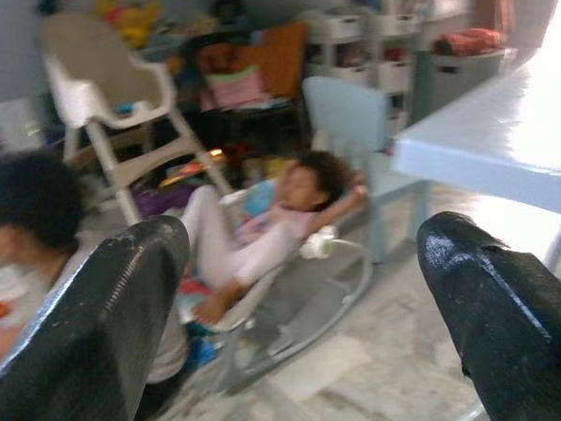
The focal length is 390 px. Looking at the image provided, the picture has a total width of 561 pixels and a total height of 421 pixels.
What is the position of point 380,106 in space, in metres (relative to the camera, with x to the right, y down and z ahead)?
(0.269, -0.280, 1.039)

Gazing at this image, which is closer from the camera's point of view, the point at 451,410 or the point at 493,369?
the point at 493,369

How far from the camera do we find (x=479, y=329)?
7.3cm

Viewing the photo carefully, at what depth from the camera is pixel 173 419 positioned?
0.911m

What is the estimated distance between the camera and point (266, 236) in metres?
1.010

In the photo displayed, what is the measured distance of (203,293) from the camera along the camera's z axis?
989mm

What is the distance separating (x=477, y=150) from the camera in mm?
428

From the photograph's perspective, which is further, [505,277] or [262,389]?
[262,389]

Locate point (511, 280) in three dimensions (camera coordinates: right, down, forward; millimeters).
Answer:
(40, 12, 66)

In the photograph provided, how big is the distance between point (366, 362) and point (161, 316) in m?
1.044

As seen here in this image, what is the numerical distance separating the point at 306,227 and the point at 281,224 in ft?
0.542

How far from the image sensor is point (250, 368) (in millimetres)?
982

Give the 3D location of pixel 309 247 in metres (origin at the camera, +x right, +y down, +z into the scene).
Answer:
(0.078, 0.100, 1.036)

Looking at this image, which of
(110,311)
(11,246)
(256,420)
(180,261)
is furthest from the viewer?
(256,420)

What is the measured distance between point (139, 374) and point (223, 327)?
0.863m

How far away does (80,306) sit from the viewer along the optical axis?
6.0 centimetres

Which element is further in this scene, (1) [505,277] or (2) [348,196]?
(2) [348,196]

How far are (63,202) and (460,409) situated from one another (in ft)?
3.221

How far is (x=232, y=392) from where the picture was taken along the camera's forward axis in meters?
0.967

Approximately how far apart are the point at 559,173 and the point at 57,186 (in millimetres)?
780

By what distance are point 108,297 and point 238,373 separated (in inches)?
38.93

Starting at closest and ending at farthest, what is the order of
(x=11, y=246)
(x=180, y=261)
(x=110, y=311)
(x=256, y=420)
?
(x=110, y=311) < (x=180, y=261) < (x=11, y=246) < (x=256, y=420)

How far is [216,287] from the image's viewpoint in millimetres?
1030
